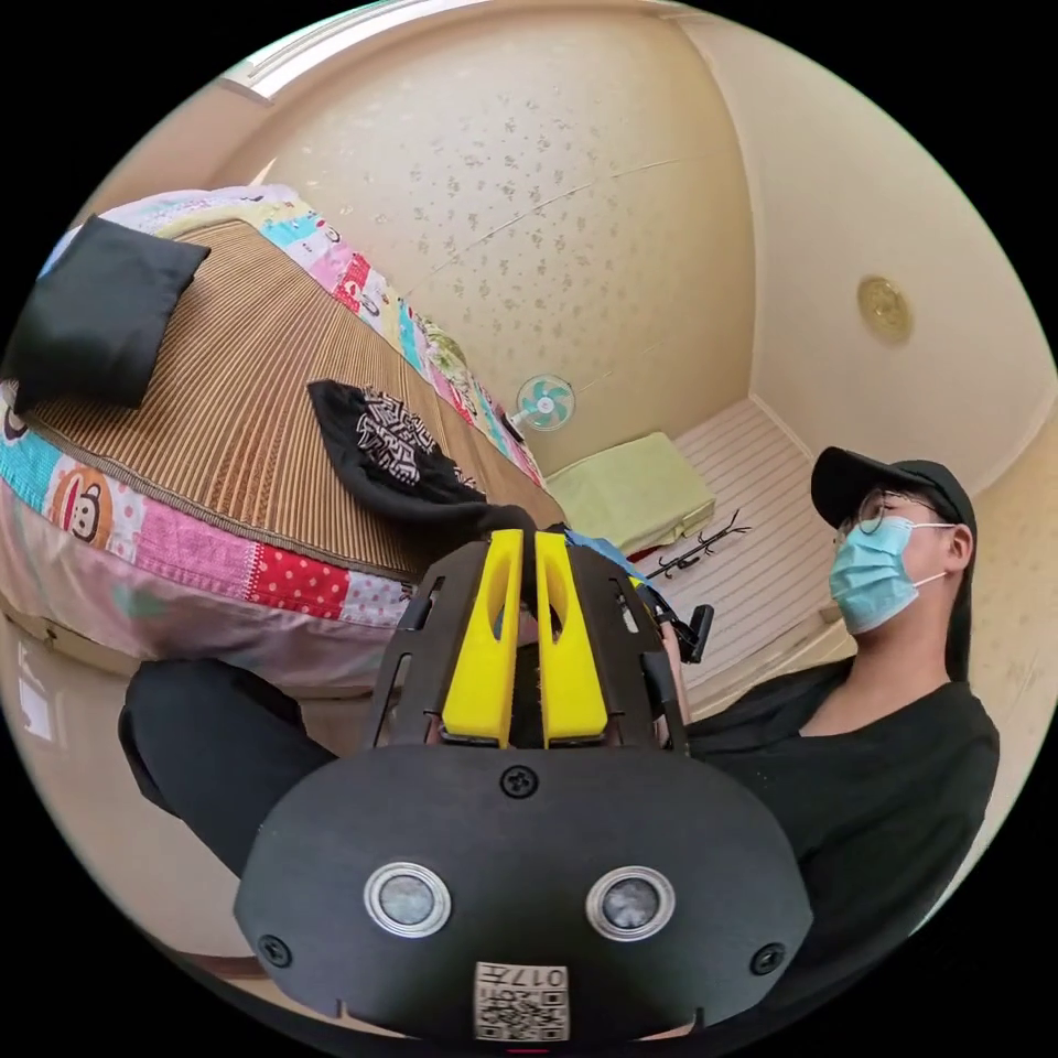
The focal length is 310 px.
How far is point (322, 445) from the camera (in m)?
0.39
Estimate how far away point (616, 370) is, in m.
2.12
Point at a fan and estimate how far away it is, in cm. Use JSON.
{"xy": [546, 402], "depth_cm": 187.1}
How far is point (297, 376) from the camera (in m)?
0.40
